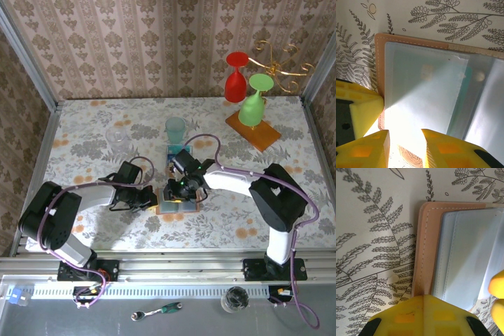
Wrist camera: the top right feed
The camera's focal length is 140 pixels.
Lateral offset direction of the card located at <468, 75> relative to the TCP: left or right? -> right
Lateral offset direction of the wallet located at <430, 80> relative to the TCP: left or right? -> right
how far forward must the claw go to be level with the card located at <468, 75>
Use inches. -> 0.4 inches
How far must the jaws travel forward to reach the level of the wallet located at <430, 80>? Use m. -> 0.021 metres
